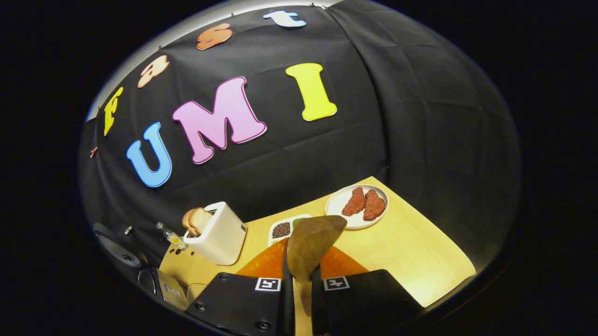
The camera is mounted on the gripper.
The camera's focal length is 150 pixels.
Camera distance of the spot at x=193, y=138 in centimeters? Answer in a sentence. From the viewpoint of this photo, the spot at x=193, y=138 is 49.4 centimetres away.
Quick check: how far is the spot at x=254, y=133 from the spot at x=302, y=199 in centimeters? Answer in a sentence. A straight line from the spot at x=254, y=133 to the spot at x=302, y=199 would be 41.0 centimetres long.
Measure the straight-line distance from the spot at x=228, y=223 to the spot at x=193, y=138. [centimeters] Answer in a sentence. In the real scene, the spot at x=228, y=223 and the spot at x=193, y=138 are separated by 41.2 centimetres, point to point.
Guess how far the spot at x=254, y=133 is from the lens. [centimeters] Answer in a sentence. The image puts the spot at x=254, y=133 at a depth of 56.5 centimetres.
